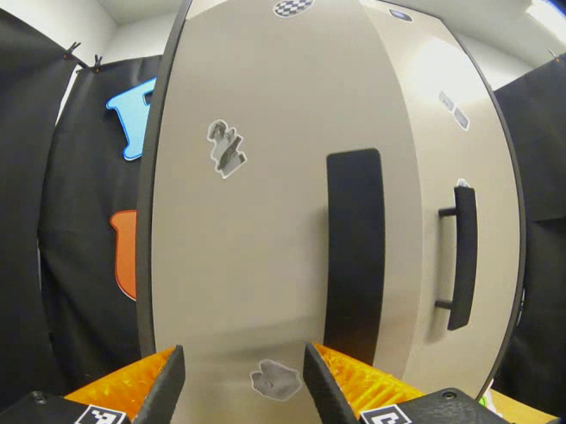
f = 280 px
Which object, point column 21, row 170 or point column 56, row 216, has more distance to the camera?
point column 56, row 216
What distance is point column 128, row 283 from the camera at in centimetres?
about 63.1 centimetres
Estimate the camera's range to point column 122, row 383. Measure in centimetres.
about 8.2 centimetres
